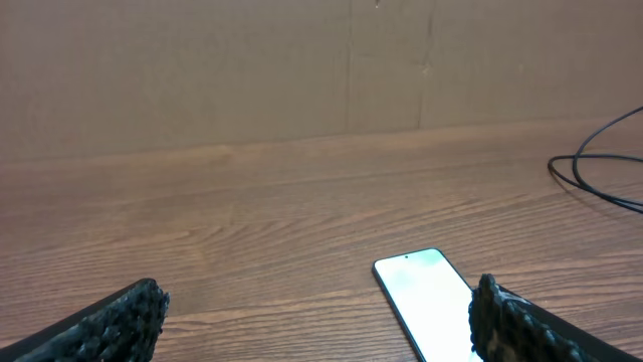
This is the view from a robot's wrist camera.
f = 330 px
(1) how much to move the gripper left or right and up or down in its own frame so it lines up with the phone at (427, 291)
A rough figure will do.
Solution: Right by 10cm, then down by 15cm
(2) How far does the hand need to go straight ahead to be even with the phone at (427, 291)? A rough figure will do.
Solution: 15cm
